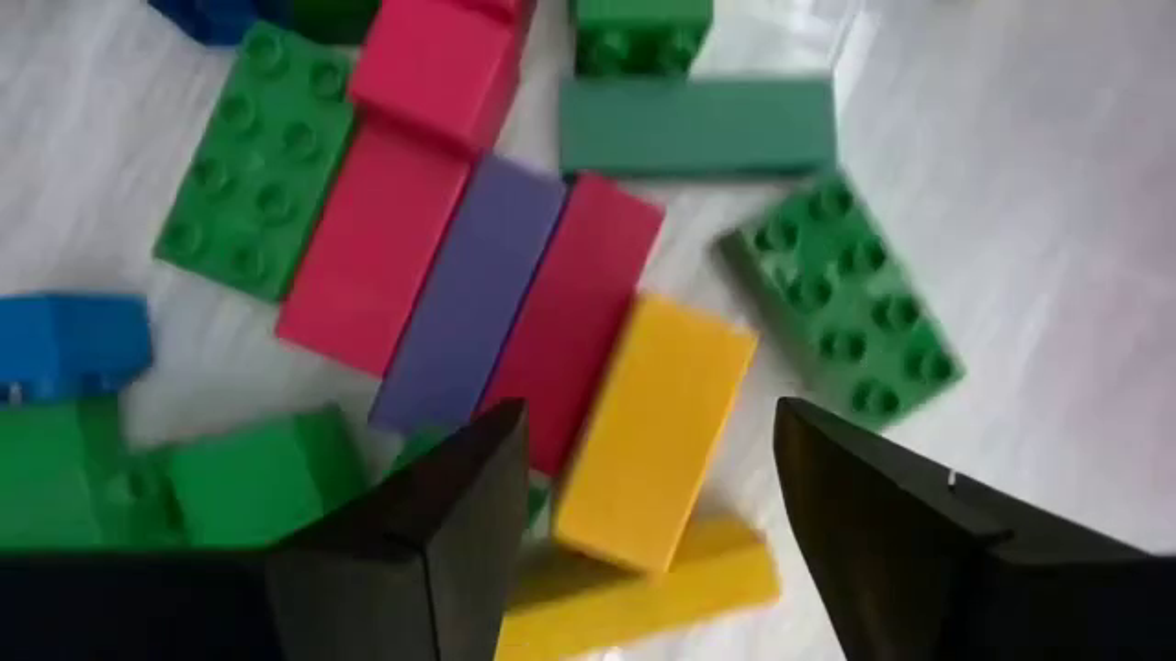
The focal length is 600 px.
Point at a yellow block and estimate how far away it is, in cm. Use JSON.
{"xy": [684, 351], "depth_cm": 13.9}
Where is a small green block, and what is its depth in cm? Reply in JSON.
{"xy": [263, 476], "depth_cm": 13.5}
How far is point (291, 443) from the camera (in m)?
0.135
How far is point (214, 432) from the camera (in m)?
0.163
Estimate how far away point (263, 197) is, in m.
0.144
